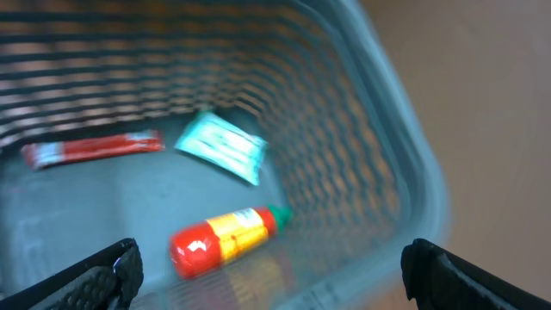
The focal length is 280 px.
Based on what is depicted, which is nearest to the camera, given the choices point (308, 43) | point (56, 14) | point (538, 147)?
point (56, 14)

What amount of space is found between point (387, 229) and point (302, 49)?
225 millimetres

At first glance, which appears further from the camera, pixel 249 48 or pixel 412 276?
pixel 249 48

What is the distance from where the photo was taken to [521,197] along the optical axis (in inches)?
16.96

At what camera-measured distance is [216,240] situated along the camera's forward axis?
0.350 m

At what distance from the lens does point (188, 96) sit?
39.7 cm

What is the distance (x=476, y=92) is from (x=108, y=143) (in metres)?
0.574

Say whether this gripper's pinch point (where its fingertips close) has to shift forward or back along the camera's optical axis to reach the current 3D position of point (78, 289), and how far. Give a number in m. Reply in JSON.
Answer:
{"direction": "back", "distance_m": 0.028}

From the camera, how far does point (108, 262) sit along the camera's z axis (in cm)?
7.8

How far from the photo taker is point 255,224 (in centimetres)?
38.9

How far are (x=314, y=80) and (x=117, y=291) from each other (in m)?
0.309

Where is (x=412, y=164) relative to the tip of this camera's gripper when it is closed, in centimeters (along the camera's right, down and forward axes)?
(12.9, -2.6, 16.6)

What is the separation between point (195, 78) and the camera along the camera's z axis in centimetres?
36.6

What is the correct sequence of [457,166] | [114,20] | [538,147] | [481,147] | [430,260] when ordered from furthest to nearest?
[457,166] > [481,147] > [538,147] > [114,20] > [430,260]

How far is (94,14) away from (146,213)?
0.250m

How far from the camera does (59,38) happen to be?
241mm

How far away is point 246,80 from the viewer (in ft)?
1.342

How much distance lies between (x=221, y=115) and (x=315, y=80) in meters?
0.187

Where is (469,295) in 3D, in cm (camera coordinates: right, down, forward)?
(4.7, 3.4, 6.8)

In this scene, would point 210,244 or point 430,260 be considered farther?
point 210,244

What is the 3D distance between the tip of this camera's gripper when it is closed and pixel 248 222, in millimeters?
299

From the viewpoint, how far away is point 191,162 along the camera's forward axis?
1.406 ft

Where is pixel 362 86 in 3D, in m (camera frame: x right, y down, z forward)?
(0.091, -0.073, 0.292)

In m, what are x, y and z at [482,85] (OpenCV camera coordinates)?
(0.335, -0.114, 0.450)

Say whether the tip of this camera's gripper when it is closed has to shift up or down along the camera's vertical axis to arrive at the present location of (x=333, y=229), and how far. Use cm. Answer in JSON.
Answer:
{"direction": "down", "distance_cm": 6.0}

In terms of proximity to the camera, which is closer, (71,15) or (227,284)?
(71,15)

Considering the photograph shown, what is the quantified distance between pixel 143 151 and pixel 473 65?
0.540 m
